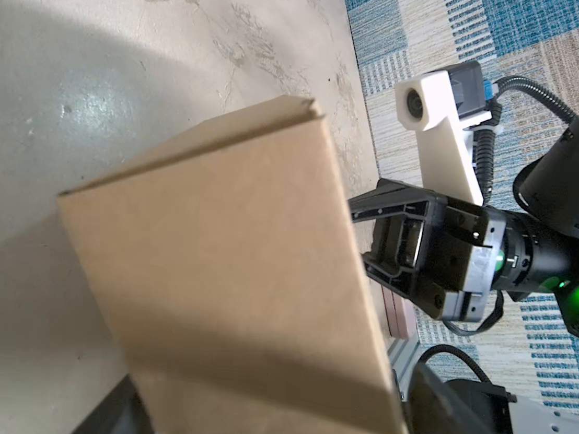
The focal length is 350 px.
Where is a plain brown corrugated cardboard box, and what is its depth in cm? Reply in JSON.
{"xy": [215, 244], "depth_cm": 6.5}
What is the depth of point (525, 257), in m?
0.239
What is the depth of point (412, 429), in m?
0.093
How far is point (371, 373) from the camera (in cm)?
6.8
